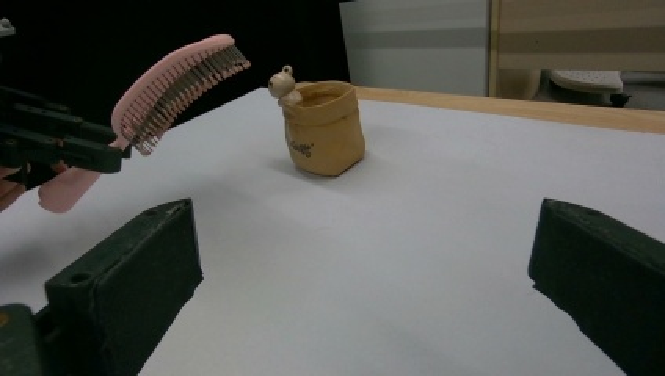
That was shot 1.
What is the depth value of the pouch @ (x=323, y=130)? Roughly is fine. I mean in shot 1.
about 317mm
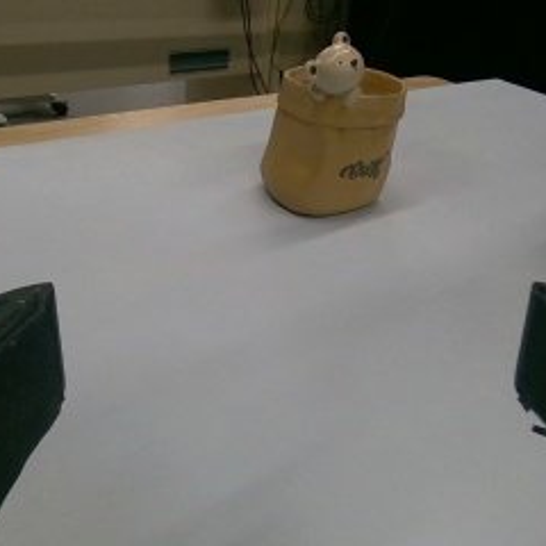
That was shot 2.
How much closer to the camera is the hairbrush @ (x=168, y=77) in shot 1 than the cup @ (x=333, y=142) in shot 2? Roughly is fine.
39mm
